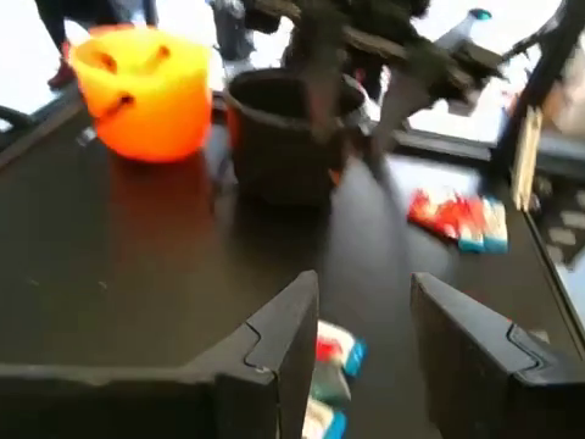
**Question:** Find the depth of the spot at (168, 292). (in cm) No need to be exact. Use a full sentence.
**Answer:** The distance from the camera to the spot at (168, 292) is 40 cm.

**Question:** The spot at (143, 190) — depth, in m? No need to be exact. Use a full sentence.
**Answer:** Relative to the camera, the spot at (143, 190) sits at a depth of 0.52 m.

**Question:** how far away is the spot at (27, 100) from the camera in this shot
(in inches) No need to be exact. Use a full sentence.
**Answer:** In this image, the depth of the spot at (27, 100) is roughly 92 in.

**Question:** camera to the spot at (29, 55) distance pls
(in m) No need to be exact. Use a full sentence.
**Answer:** The spot at (29, 55) lies at roughly 2.77 m from the camera.

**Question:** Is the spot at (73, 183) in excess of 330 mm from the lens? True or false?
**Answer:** true

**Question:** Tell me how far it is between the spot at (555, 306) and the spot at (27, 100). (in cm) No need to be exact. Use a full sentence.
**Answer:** distance from the spot at (555, 306) to the spot at (27, 100) is roughly 273 cm

